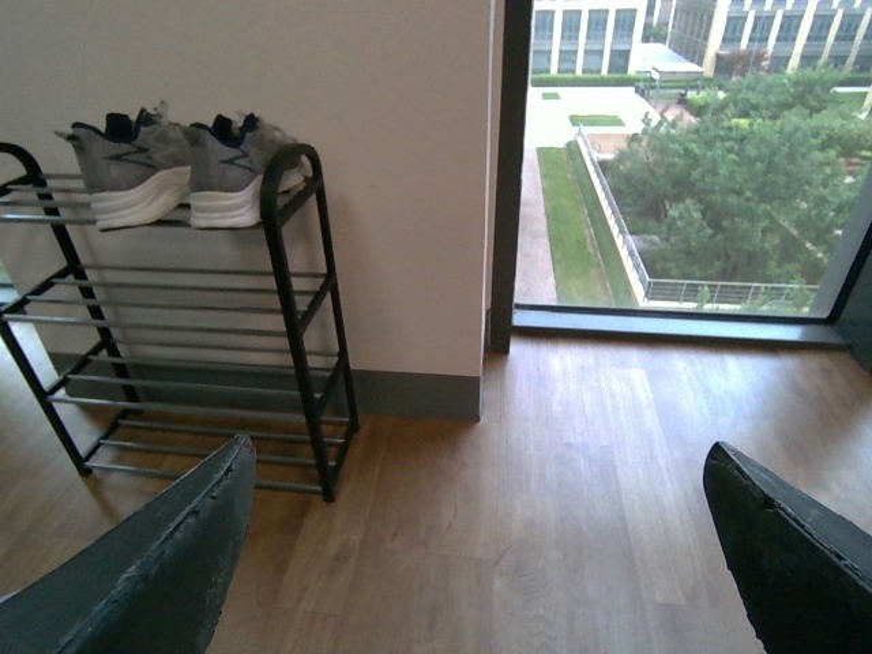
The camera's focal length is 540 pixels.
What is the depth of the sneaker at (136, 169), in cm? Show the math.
Actual size ~ 14.1 cm
Opposite edges: (113, 114), (157, 219)
Size in the image = sqrt((157 - 113)**2 + (219 - 114)**2) = 114 px
Distance from the camera = focal length * actual size / size in the image = 540 * 14.1 / 114 = 66.8 cm
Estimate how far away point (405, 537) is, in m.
0.872
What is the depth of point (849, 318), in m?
1.307
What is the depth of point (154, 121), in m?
0.692
